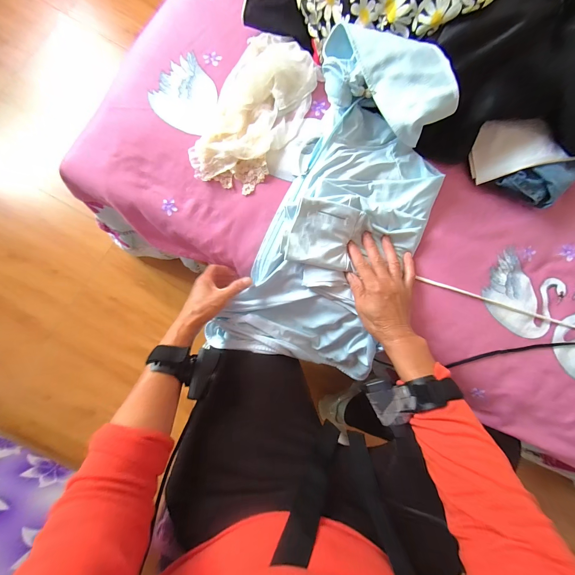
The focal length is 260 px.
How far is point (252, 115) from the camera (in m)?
0.396
